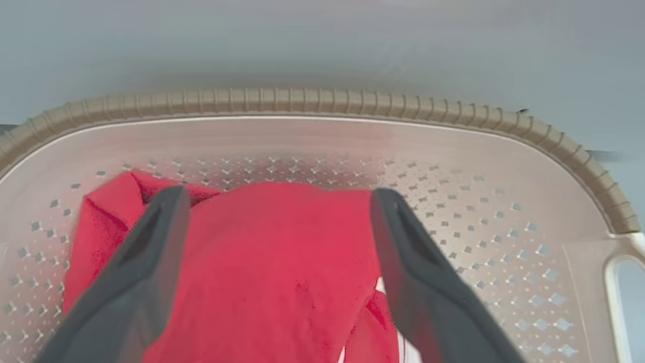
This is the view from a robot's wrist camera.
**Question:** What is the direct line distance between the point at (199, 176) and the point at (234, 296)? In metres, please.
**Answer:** 0.065 metres

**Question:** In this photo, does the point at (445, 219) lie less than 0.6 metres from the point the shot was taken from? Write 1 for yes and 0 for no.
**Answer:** 1

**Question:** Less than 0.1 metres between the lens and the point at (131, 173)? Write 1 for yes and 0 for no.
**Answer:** 0

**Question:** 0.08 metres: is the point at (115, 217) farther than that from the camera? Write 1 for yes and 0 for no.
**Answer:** 1

